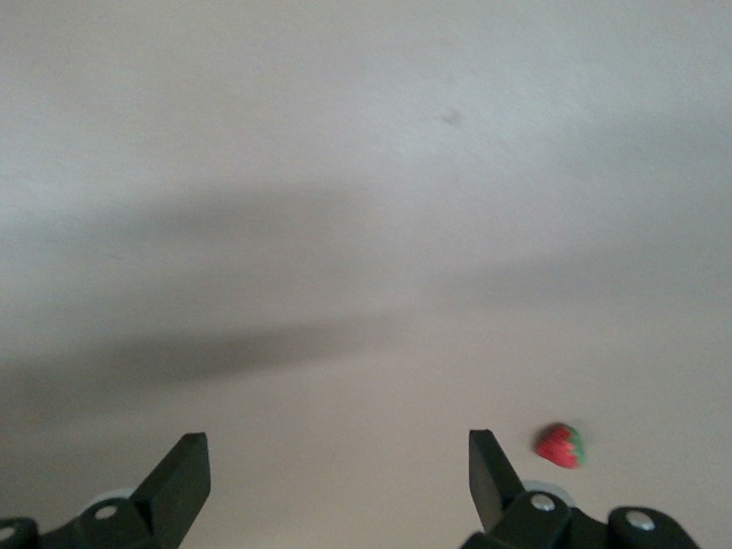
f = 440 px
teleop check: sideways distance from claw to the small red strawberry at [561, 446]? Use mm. It comes to 168 mm to the right.
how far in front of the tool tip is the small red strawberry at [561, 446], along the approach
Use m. Still 0.181 m.
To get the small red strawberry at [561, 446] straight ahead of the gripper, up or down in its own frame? You'd move down.
